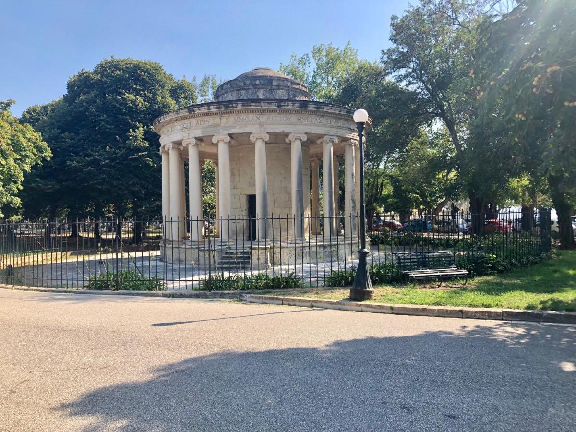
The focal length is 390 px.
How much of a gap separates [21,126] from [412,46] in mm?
22879

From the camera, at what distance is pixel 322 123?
1775cm

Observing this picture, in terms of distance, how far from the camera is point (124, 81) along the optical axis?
94.4 ft

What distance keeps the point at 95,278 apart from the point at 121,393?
8871mm

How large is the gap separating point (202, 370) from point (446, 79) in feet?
77.4

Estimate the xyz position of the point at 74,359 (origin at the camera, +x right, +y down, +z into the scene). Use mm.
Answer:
(-2989, 2009, 5445)

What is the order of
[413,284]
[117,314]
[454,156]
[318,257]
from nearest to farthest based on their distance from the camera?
1. [117,314]
2. [413,284]
3. [318,257]
4. [454,156]

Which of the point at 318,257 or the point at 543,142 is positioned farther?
the point at 318,257

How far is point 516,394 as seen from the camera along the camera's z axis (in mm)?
4242

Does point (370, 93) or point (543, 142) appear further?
point (370, 93)

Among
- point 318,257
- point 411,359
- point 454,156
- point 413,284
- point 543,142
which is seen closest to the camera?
point 411,359

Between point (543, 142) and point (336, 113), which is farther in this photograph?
point (336, 113)

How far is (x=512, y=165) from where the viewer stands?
19.0m

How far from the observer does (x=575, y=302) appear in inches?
325

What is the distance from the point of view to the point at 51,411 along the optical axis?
3916 millimetres

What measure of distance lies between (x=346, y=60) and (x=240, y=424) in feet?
141

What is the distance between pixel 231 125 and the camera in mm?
17172

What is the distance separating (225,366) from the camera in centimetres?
511

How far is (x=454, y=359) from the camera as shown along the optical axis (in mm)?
5359

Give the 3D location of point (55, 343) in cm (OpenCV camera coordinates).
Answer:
(-371, 204, 622)

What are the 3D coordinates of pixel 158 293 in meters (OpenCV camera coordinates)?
(-3.63, 2.17, 10.91)

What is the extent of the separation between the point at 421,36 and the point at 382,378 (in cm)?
2490

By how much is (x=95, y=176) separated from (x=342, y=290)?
21.0m
